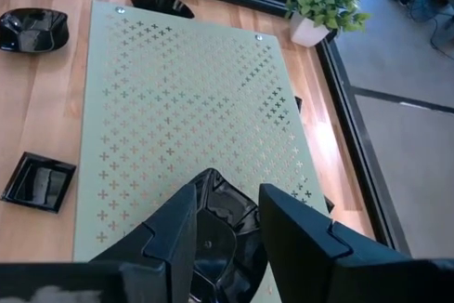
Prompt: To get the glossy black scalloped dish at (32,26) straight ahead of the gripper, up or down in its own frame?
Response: up

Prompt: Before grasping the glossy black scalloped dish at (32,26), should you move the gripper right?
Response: no

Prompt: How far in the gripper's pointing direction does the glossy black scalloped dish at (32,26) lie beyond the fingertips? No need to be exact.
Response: 0.36 meters

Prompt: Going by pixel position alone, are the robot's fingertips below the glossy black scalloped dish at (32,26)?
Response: yes

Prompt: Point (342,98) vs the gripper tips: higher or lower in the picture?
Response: higher

